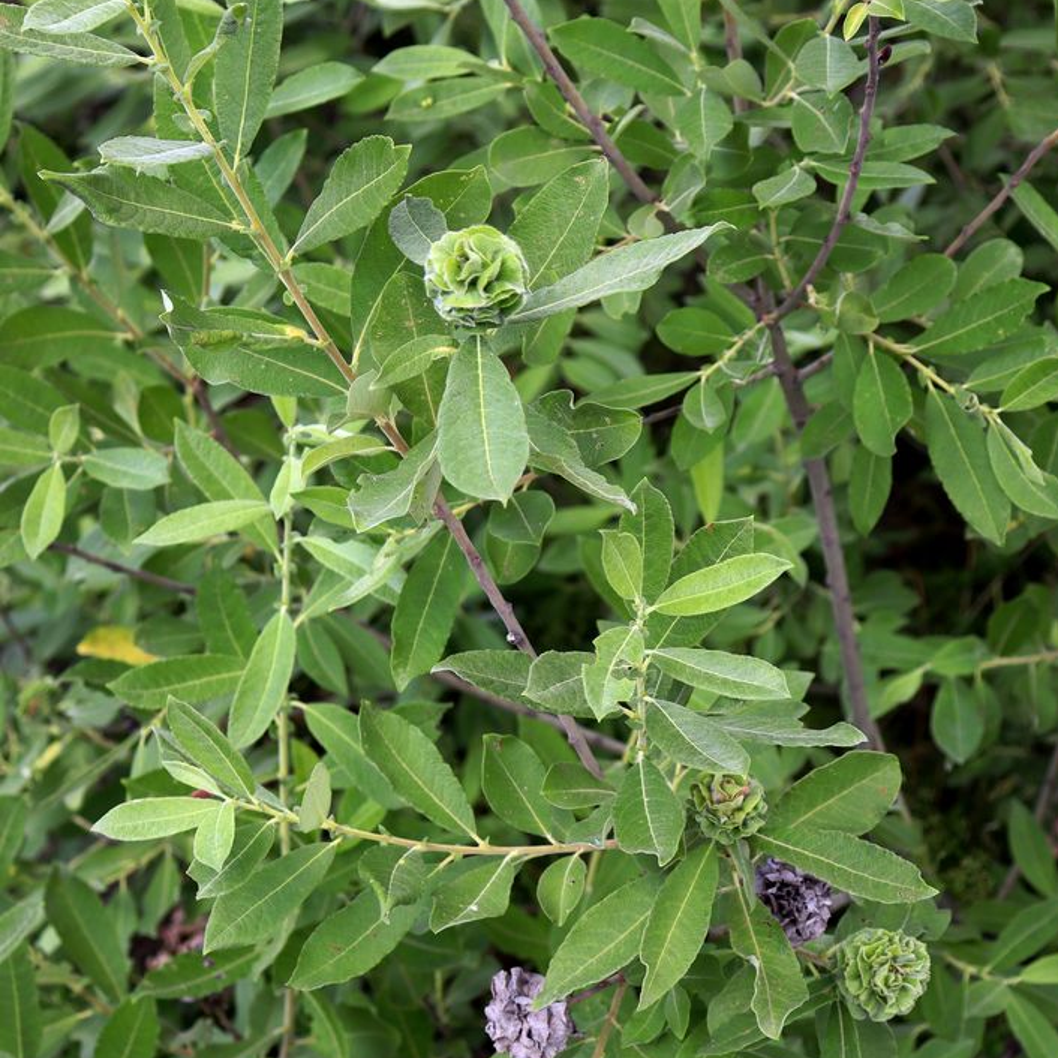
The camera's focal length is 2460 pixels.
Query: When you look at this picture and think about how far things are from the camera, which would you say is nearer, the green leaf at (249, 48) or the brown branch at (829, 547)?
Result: The green leaf, I think.
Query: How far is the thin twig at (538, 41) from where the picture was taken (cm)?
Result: Approximately 77.7 centimeters.
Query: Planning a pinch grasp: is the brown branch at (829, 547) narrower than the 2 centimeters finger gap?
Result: Yep.
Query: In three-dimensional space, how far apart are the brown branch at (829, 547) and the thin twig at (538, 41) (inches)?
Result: It comes to 9.6 inches.
